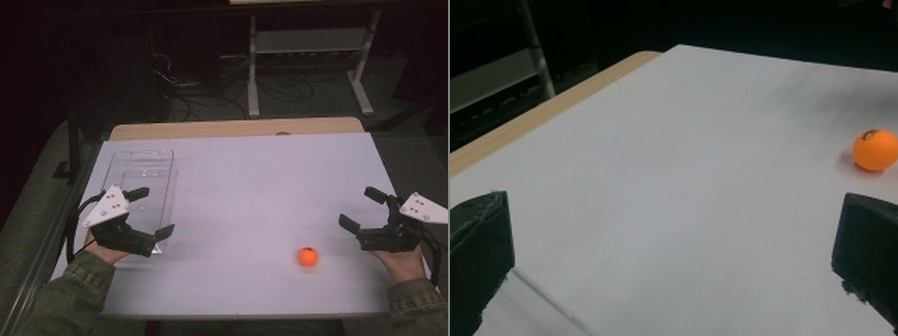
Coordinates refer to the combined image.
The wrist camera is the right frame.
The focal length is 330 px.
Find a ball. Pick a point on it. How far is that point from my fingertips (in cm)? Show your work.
Where the fingertips would meet: pixel (671, 203), depth: about 11.4 cm
Ball: pixel (876, 150), depth: about 30.9 cm
Forward = object depth - fingertip depth = 30.9 - 11.4 = 19.5 cm
Right of the fingertips: about 21.0 cm
Down from the fingertips: about -3.7 cm
Total distance = sqrt(forward^2 + right^2 + down^2) = sqrt(19.5^2 + 21.0^2 + (-3.7)^2) = 28.9 cm
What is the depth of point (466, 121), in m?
1.886
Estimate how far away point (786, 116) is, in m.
0.428
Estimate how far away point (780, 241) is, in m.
0.279
